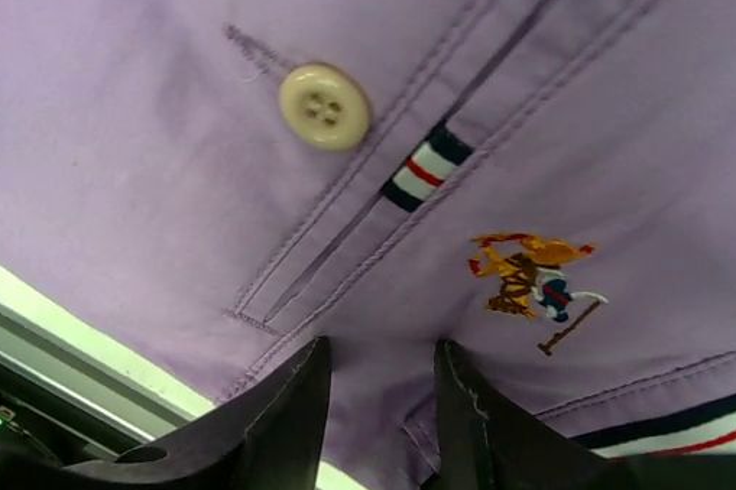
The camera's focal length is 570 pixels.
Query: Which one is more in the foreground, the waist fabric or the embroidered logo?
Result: The waist fabric
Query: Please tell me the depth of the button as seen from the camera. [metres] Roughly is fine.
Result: Around 0.10 meters
